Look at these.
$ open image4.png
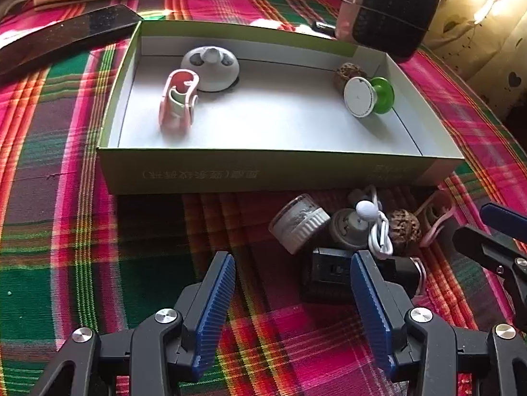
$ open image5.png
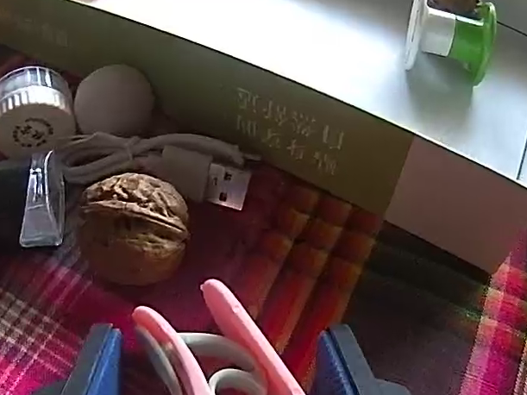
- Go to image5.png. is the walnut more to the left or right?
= left
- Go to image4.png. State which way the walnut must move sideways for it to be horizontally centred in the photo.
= left
